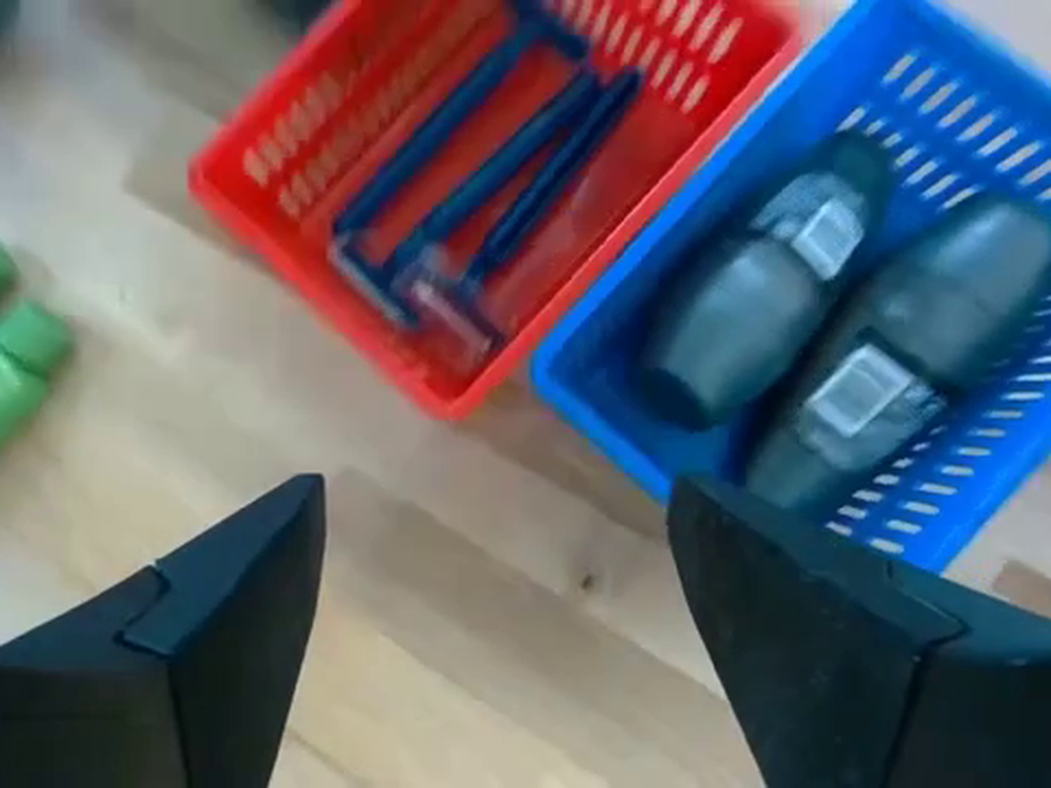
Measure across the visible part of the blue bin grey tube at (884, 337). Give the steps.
True span ≈ 4.0 cm
Edges: (850, 301), (947, 405)
Span in the image = √((947 - 850)² + (405 - 301)²) = 142 px
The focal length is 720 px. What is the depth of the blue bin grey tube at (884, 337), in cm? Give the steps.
Depth = focal length × true span / span in the image = 720 × 4.0 / 142 = 20.3 cm
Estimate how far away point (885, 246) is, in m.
0.236
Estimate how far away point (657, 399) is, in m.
0.216
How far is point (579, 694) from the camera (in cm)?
23.8
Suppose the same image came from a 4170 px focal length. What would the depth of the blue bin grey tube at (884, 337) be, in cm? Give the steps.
Depth = focal length × true span / span in the image = 4170 × 4.0 / 142 = 117.5 cm
